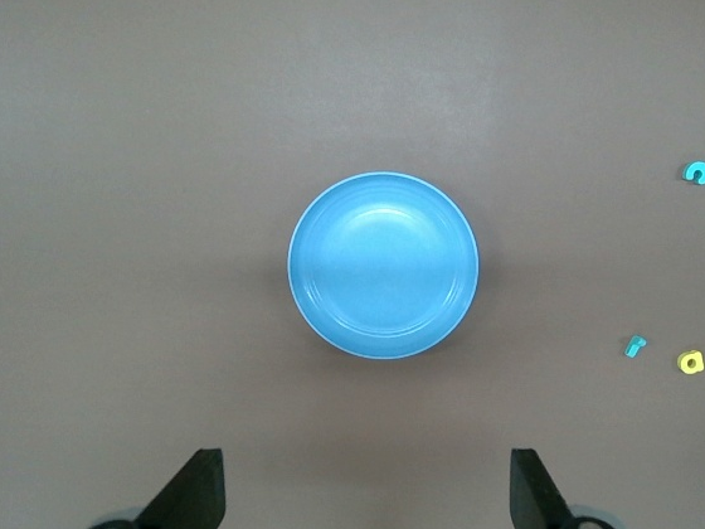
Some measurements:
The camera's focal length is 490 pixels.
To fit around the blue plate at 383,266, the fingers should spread 19.9 cm.
